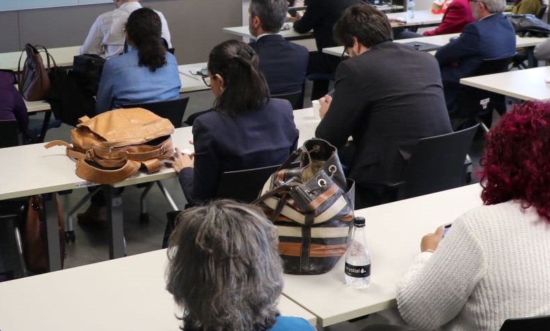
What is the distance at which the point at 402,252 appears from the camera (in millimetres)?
2840

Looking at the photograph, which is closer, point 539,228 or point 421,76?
point 539,228

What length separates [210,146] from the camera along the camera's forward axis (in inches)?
136

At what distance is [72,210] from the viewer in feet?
15.7

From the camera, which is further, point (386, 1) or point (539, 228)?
point (386, 1)

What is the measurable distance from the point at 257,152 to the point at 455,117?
9.31 ft

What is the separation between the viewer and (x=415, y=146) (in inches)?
149

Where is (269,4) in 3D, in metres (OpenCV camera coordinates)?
(-0.03, -0.94, 5.22)

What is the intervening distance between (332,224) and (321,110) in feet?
6.55

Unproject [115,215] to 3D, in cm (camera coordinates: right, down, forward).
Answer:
(-70, 22, 389)

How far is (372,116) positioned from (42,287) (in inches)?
74.3

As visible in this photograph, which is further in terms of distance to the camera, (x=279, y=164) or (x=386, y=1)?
(x=386, y=1)

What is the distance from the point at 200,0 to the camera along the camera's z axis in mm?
10876

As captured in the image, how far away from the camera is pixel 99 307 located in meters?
2.41

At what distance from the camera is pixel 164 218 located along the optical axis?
5270mm

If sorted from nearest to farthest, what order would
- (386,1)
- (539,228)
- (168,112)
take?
(539,228), (168,112), (386,1)

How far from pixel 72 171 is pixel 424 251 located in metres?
1.70

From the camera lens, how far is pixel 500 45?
615 centimetres

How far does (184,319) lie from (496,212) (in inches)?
35.2

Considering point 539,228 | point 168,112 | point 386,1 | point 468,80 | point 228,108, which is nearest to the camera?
point 539,228

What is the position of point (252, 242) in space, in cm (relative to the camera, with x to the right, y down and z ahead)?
(-4, 15, 178)

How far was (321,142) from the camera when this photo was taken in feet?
9.47

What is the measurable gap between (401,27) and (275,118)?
5.06 metres
